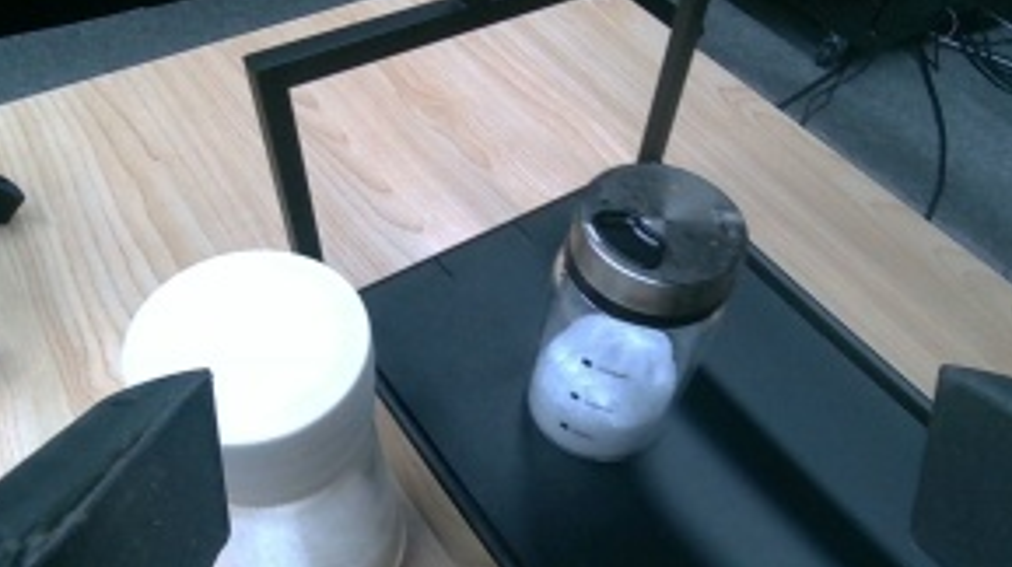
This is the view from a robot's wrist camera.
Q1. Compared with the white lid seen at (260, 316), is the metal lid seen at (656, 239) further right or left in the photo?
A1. right

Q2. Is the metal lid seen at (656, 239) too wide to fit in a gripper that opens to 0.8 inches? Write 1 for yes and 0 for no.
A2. 1

